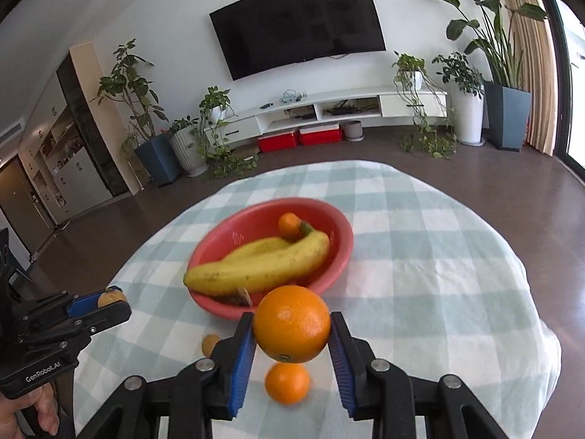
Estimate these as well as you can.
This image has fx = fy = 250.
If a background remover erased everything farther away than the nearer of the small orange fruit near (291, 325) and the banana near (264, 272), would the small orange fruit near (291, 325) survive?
Yes

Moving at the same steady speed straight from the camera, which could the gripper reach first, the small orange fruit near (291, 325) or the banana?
The small orange fruit

